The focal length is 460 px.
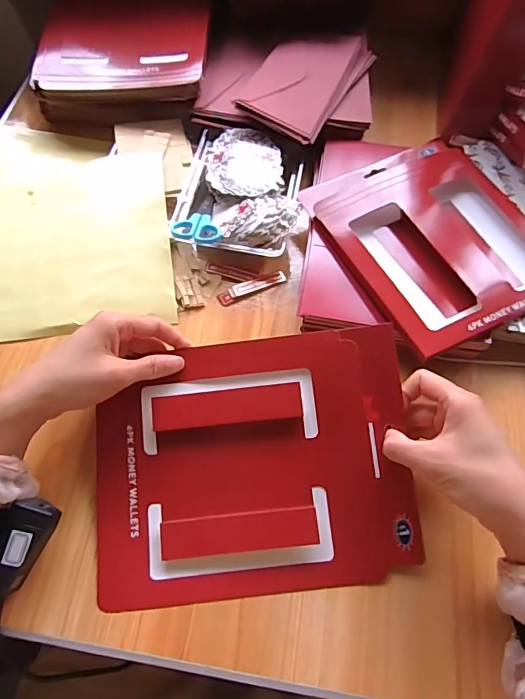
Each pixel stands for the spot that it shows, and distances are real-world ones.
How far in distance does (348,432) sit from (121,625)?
0.231 metres

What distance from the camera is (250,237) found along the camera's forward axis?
18.95 inches

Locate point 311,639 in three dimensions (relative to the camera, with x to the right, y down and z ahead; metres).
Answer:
(0.037, 0.219, 0.337)

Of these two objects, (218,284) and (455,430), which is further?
(218,284)

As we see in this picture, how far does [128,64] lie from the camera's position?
1.852 feet

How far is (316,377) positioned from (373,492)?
0.339 ft

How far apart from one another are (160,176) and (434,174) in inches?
12.07

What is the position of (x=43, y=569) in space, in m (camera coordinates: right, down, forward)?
(-0.174, 0.175, 0.351)

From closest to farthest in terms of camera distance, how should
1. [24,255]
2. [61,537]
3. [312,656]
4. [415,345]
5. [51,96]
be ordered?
[312,656]
[61,537]
[415,345]
[24,255]
[51,96]

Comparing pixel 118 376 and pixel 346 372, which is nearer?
pixel 118 376

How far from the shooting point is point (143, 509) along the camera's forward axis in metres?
0.369

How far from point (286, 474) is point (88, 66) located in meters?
0.531

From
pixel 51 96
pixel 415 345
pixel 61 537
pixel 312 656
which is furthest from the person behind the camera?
pixel 51 96

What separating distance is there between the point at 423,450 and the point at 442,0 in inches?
24.99

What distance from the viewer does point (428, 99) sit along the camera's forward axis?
672mm

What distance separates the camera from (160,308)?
0.469 metres

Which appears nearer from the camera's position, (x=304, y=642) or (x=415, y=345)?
(x=304, y=642)

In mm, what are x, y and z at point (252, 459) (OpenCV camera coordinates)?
(-8, 92, 379)

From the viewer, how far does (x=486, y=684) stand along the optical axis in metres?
0.330

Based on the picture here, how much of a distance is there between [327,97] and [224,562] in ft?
1.702

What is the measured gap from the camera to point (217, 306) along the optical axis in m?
0.480

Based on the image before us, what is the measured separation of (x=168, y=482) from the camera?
0.376 meters

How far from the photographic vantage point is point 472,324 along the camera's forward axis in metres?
0.428
